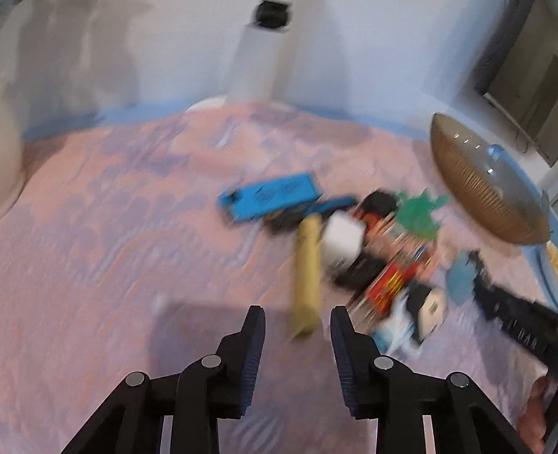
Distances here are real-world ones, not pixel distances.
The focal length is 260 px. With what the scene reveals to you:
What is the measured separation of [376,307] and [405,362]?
49mm

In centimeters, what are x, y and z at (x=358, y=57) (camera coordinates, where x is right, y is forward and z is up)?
(11.2, 31.2, 25.7)

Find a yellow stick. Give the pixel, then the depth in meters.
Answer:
(309, 278), 0.150 meters

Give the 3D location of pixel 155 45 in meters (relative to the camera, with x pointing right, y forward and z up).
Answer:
(-0.149, 0.224, 0.218)

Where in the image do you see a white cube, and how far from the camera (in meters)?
(343, 240), 0.164 meters

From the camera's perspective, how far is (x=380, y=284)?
5.75 inches

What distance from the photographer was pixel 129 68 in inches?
9.19

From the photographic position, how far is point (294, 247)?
180mm

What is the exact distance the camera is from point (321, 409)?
0.114m

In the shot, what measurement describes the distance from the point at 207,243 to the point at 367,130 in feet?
0.903

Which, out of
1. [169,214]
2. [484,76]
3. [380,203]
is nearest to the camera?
[169,214]

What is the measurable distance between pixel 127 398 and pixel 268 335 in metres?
0.095

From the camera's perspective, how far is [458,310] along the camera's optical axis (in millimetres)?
179

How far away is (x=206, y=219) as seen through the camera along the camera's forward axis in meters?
0.177

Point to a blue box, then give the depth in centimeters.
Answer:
(271, 196), 18.9 centimeters

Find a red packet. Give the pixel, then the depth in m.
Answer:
(391, 282), 0.147 m

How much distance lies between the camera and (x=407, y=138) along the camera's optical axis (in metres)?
0.372

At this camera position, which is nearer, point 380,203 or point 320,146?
point 380,203

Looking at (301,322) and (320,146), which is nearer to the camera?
(301,322)

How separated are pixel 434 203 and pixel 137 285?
0.744 ft

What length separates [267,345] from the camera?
5.23 inches
